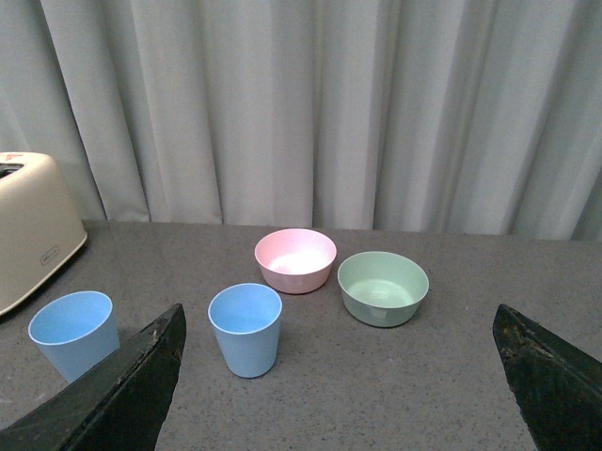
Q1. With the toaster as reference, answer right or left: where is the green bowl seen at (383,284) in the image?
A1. right

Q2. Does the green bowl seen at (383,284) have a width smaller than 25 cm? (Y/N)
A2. Y

